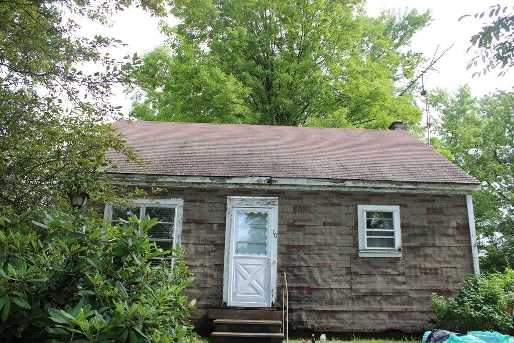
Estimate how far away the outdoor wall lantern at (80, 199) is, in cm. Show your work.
Opposite edges: (68, 197), (89, 197)
Real size ≈ 33.3 cm
Size in the image = 89 - 68 = 21 px
Focal length ≈ 410 px
Depth = focal length × real size / size in the image = 410 × 33.3 / 21 = 650.1 cm
